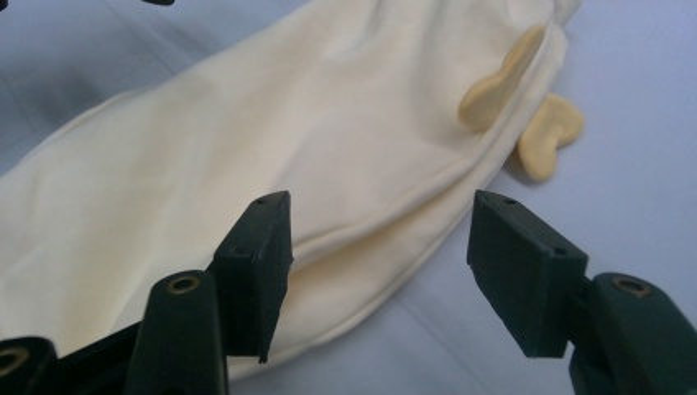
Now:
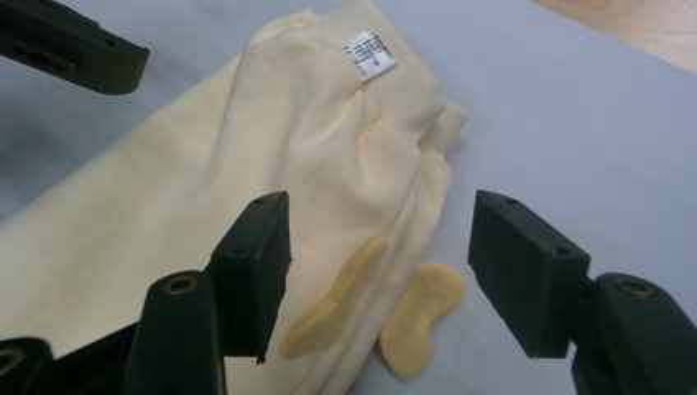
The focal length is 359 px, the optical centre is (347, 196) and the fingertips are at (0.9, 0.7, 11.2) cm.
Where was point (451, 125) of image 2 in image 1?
[569, 5]
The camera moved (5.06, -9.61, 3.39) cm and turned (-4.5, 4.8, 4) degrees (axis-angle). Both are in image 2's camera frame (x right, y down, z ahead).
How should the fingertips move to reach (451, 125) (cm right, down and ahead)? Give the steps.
Same point in image 1: (569, 5)
Lens distortion: small
With the camera's turn undone = (569, 5) rotated by (4.5, -4.8, -4) degrees = (524, -37)
Parallax in y = -37 − 125 = -162 px
Pixels from centre = -37 − 196 = -233 px
Depth = (focal length × move down − pixels from centre × move ahead) ÷ parallax = (359 × (-9.61) − (-233) × 3.39) ÷ (-162) = (-3449.99 − (-789.87)) ÷ (-162) = -2660.12 ÷ (-162) = 16.4 cm
Right of the camera = (x − centre x) × depth ÷ focal length = (451 − 347) × 16.4 ÷ 359 = 4.8 cm
Down from the camera = (y − centre y) × depth ÷ focal length = (125 − 196) × 16.4 ÷ 359 = -3.2 cm
From the fingertips = (right, down, depth) − fingertips = (4.8, -3.2, 16.4) − (0.9, 0.7, 11.2) = (3.9, -3.9, 5.2) cm
If I closed now, would that point be between the fingertips? no
